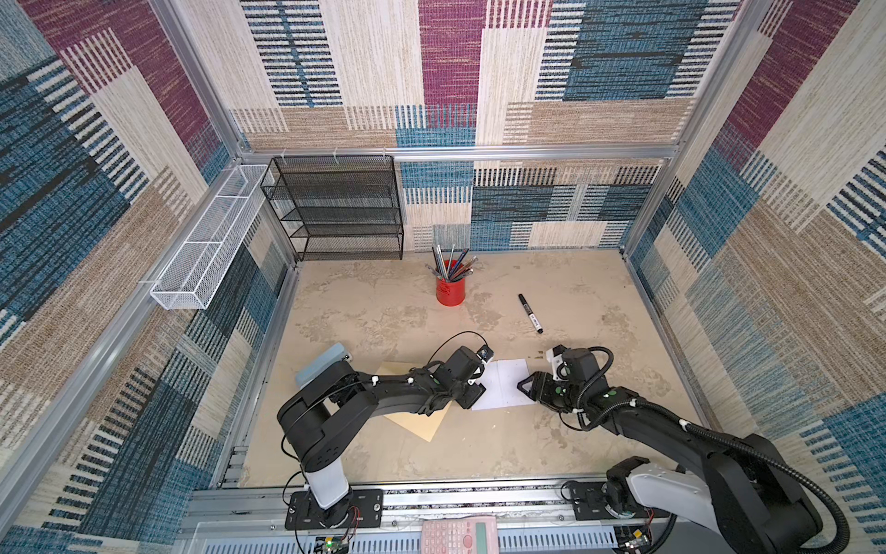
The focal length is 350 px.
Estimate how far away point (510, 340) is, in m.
1.01
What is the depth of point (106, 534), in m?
0.58
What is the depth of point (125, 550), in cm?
61.2
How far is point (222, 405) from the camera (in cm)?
87.5
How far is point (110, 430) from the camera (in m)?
0.59
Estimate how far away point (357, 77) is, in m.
0.81
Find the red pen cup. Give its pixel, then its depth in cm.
(450, 292), 103.6 cm
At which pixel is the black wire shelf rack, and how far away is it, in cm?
(329, 207), 110.5 cm
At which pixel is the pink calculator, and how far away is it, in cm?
(456, 535), 70.7 cm
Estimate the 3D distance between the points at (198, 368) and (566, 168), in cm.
108.6
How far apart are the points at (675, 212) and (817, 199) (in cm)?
39.7
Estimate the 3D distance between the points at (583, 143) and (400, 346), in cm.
75.8
